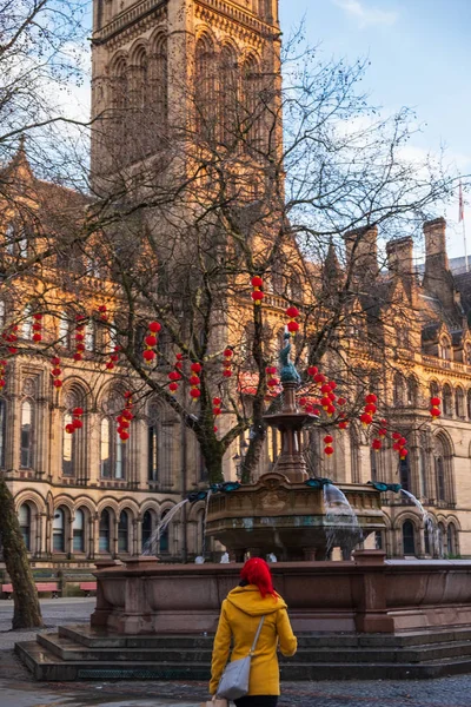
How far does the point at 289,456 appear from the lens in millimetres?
16750

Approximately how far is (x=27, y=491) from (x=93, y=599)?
846 cm

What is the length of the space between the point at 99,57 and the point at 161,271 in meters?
49.7

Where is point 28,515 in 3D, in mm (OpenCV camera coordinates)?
(-9728, 7621, 44594)

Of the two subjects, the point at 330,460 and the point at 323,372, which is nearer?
the point at 323,372

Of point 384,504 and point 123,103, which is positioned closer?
point 123,103

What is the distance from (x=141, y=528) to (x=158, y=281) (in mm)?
31241

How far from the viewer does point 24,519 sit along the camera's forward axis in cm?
4444

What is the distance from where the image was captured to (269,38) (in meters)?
23.0

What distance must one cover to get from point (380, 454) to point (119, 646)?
52.0 metres

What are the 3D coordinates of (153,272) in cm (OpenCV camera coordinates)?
(-167, -164, 1931)

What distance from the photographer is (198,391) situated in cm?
1823

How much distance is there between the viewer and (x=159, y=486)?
5194 centimetres

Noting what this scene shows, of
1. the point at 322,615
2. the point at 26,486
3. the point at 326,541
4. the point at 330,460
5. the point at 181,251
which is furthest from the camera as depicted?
the point at 330,460

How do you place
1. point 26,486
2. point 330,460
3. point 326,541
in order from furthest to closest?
point 330,460, point 26,486, point 326,541

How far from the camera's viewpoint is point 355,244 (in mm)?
19219

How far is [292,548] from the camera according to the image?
15.5 metres

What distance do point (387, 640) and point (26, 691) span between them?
4.28 m

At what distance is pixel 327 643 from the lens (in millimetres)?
11641

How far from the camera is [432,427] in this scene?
64.9m

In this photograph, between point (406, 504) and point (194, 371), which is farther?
point (406, 504)

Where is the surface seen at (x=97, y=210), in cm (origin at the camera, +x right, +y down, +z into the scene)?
(-264, -273, 1806)

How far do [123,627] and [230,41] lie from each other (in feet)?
173
